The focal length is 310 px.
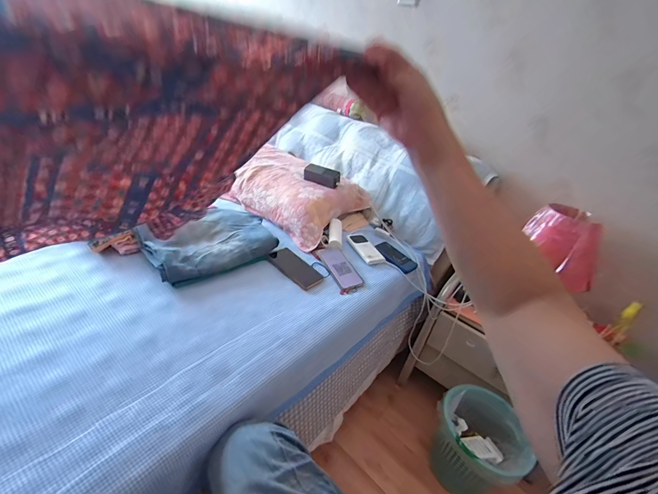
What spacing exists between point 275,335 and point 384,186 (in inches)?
28.99

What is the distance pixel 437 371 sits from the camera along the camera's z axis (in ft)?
3.62

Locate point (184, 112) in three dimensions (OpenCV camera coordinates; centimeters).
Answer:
(-16.2, -15.0, 34.7)

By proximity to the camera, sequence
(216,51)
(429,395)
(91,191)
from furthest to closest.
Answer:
(429,395) → (91,191) → (216,51)

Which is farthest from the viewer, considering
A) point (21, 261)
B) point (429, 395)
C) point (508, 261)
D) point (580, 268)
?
point (429, 395)

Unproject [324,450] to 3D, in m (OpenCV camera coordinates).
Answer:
(-0.013, 0.618, 0.947)

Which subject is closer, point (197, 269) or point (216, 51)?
point (216, 51)

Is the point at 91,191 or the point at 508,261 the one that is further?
the point at 91,191

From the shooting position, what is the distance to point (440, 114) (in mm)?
371

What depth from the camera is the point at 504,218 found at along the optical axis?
0.33 meters

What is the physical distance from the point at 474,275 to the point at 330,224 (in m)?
0.76

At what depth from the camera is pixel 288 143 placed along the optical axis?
144.2 cm

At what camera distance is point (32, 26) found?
175 mm

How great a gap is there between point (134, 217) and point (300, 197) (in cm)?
61.3

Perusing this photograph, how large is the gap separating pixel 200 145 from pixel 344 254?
0.62m

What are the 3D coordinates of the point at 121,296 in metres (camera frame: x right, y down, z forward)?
(-0.462, 0.109, 0.691)

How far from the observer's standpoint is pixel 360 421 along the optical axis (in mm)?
1053

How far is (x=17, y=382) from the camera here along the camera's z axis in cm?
50.6

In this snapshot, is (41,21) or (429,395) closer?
(41,21)

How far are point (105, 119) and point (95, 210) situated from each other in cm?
22.3

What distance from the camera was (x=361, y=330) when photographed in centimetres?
82.5

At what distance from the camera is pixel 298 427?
731mm

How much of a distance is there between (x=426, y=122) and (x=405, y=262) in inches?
27.04
